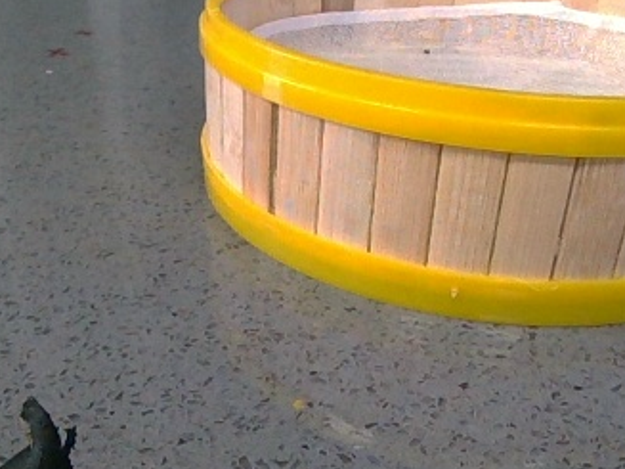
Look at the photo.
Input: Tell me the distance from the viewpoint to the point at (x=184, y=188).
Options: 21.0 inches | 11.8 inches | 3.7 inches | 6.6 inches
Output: 11.8 inches
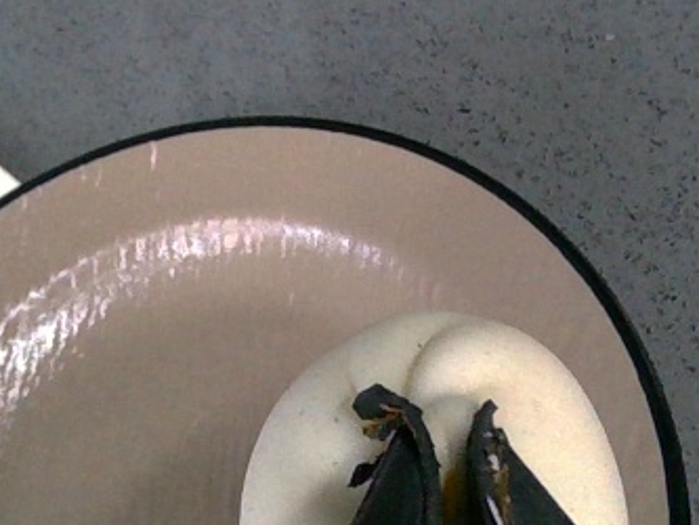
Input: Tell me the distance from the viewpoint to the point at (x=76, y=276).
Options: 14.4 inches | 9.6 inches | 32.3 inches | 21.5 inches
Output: 9.6 inches
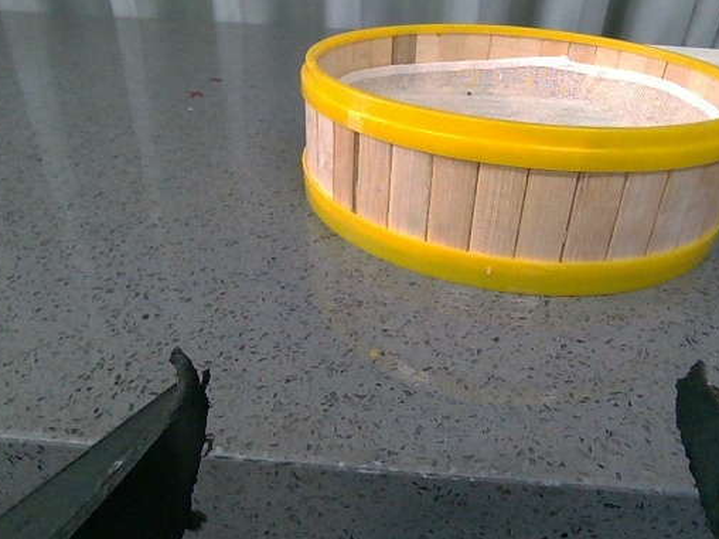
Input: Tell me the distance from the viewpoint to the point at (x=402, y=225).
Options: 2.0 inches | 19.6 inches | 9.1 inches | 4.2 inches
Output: 9.1 inches
